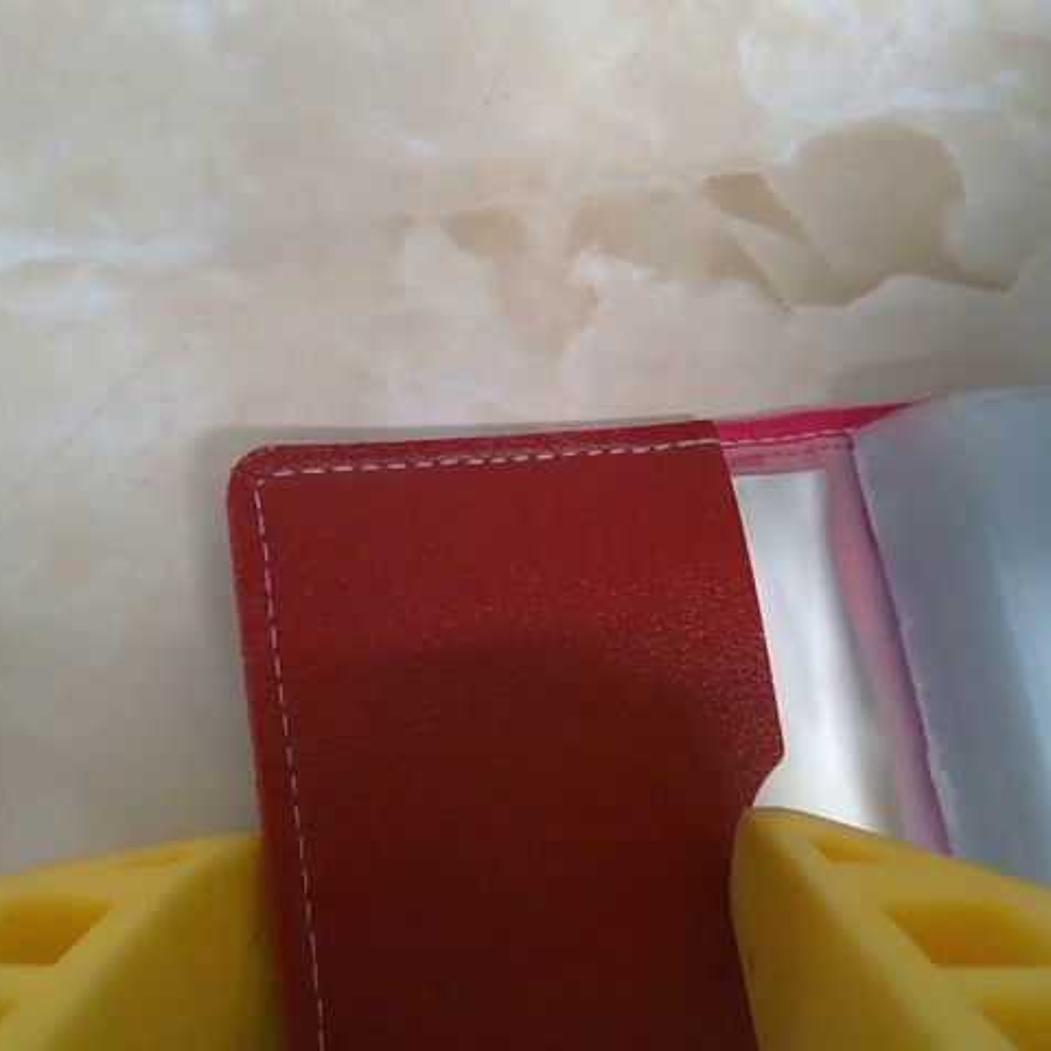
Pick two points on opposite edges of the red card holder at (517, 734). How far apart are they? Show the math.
Physical size ≈ 5.7 cm
Edge pixels: (257, 763), (777, 733)
Size in pixels = sqrt((777 - 257)^2 + (763 - 733)^2) = 521 px
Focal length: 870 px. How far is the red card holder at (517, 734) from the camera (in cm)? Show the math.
Distance = focal length * physical size / size in pixels = 870 * 5.7 / 521 = 9.5 cm
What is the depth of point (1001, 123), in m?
0.126
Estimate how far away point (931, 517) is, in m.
0.107
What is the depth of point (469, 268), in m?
0.107
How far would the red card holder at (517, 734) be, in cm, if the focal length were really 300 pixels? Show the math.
Distance = focal length * physical size / size in pixels = 300 * 5.7 / 521 = 3.3 cm
